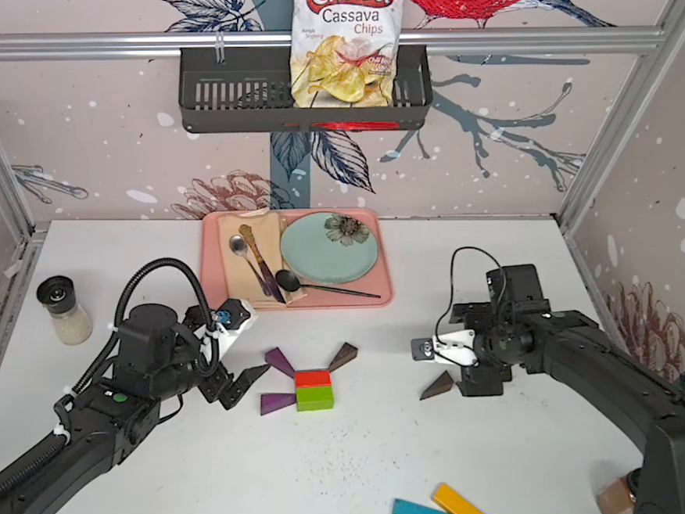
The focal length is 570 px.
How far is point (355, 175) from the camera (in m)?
1.20
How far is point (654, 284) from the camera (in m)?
1.01
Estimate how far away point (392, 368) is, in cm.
100.4
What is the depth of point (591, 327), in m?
0.64
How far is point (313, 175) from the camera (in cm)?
118.9
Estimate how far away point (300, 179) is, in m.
1.20
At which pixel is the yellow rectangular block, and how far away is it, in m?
(463, 511), 0.846 m
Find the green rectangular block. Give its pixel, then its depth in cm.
(307, 396), 94.1 cm
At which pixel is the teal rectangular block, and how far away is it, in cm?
(410, 513), 84.3 cm
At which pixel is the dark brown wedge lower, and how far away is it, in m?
(347, 352), 0.991 m
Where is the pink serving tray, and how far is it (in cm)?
(374, 287), 111.9 cm
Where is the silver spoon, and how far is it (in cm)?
(238, 244), 116.6 cm
